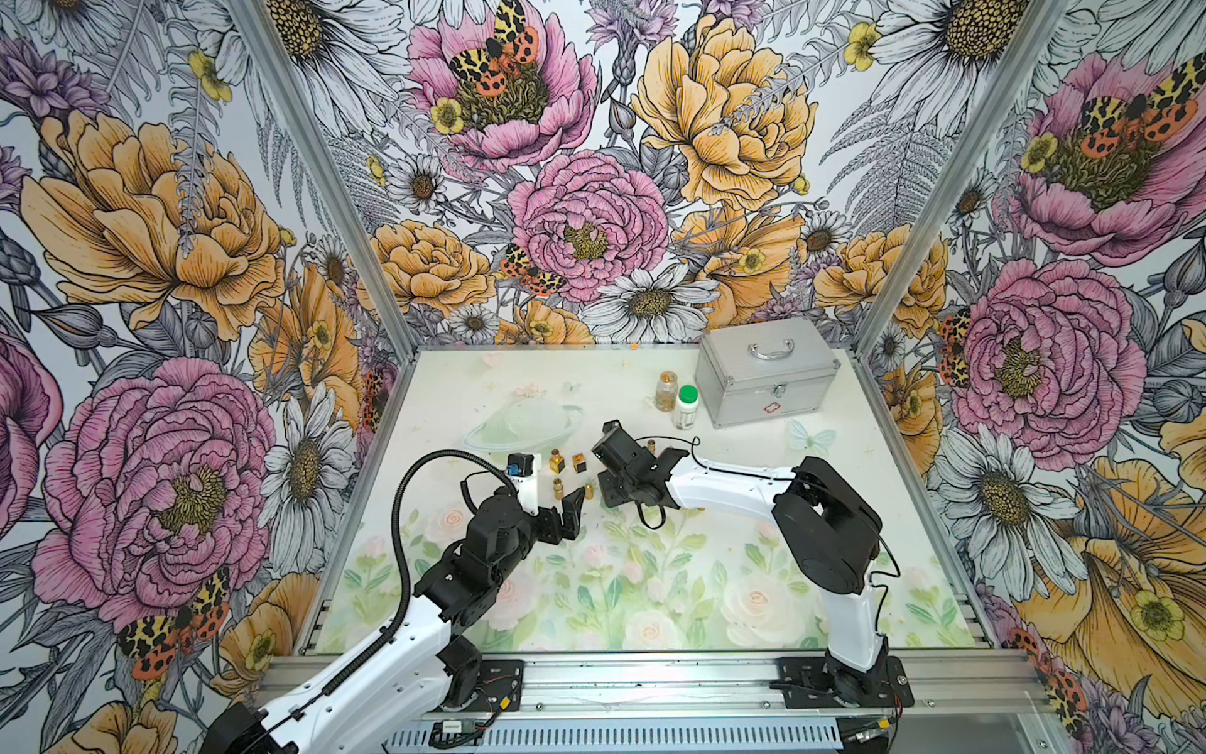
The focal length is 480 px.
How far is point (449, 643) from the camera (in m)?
0.58
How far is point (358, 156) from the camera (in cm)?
90.1
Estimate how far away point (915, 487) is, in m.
1.03
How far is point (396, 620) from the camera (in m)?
0.54
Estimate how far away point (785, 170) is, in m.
0.93
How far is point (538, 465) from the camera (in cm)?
72.1
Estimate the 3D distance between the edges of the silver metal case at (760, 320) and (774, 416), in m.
0.22
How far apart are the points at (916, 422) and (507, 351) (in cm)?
99.8
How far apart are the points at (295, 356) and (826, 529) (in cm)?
87.8
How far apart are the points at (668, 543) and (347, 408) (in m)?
0.72
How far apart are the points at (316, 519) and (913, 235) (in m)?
1.34
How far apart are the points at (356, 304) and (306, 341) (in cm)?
20.3
